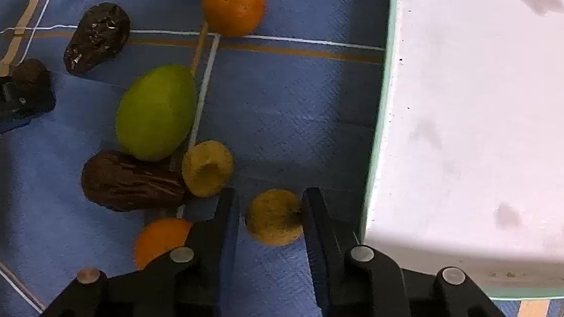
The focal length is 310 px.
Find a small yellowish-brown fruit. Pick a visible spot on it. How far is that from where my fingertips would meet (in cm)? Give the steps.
Where the fingertips would meet: pixel (269, 203), depth: about 12.9 cm
Small yellowish-brown fruit: pixel (275, 217), depth: about 12.2 cm
Ahead = object depth - fingertip depth = 12.2 - 12.9 = -0.7 cm
Right of the fingertips: about 0.2 cm
Down from the fingertips: about 0.4 cm
Straight-line distance = sqrt(ahead^2 + right^2 + down^2) = sqrt((-0.7)^2 + 0.2^2 + 0.4^2) = 0.8 cm
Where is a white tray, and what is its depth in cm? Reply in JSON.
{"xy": [388, 55], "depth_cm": 12.7}
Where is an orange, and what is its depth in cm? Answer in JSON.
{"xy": [161, 242], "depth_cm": 12.0}
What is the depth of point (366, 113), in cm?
14.7
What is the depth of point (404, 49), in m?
0.150
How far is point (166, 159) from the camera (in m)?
0.150
